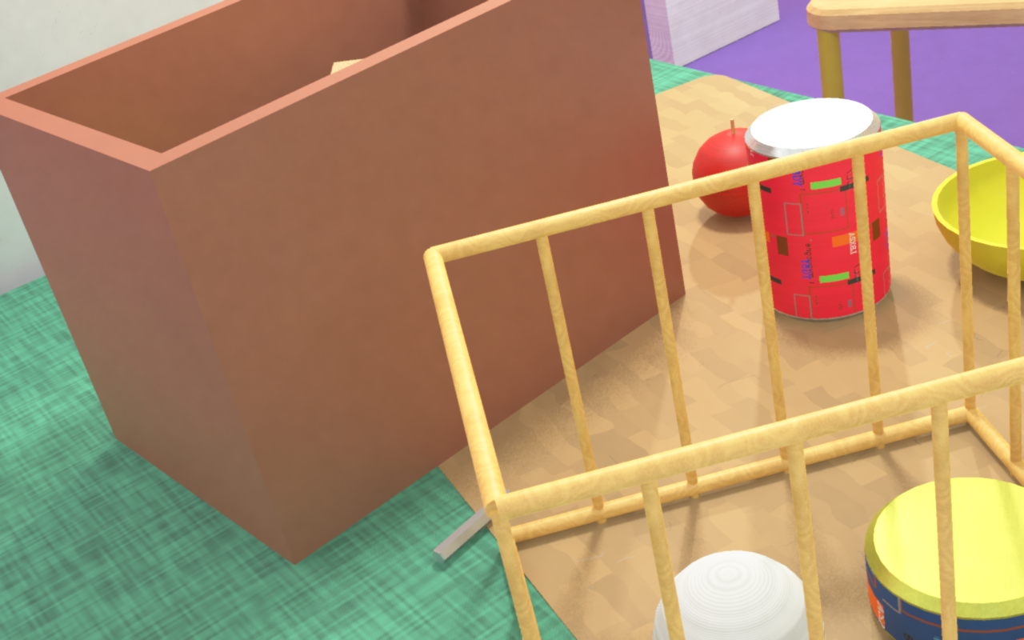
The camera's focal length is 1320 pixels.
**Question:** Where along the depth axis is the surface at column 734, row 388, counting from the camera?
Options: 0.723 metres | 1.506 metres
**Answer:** 0.723 metres

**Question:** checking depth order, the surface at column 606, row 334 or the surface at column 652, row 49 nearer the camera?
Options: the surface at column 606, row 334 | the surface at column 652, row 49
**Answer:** the surface at column 606, row 334

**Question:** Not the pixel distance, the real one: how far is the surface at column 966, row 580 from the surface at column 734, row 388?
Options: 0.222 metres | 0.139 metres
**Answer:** 0.222 metres

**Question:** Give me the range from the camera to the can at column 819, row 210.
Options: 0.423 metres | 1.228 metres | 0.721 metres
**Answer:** 0.721 metres

